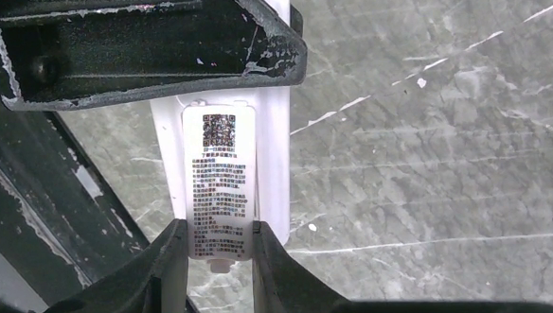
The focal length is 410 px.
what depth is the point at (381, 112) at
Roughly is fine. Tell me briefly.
About 0.32 meters.
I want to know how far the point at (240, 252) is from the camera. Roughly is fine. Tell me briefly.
Maybe 0.15 meters.
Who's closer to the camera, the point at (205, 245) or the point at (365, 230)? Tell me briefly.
the point at (205, 245)
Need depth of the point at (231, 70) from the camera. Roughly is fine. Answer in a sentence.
It's roughly 0.12 meters from the lens.
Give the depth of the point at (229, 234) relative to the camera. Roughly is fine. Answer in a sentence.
I'd estimate 0.15 meters.
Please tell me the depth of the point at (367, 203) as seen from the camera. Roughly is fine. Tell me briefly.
Depth: 0.35 meters.
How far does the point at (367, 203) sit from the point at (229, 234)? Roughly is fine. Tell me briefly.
0.22 meters or so.
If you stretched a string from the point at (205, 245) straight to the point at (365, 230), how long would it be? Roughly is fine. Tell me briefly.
Around 0.24 meters.
